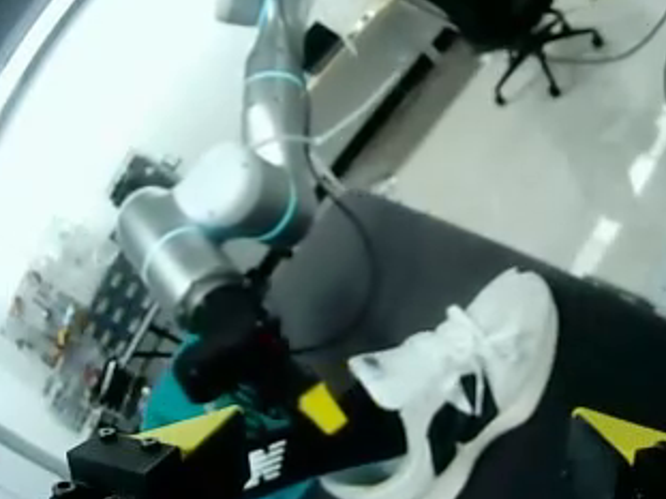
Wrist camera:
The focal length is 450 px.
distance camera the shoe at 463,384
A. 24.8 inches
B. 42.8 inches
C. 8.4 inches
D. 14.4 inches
D.
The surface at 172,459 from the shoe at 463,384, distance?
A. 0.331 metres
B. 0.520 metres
A.
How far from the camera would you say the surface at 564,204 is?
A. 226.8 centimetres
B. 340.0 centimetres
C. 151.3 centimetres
C.
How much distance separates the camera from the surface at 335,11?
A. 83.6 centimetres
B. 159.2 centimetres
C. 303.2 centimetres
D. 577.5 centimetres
C.
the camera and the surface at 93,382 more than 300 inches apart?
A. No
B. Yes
A.
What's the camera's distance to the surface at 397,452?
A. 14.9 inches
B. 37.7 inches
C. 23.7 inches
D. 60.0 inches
A.
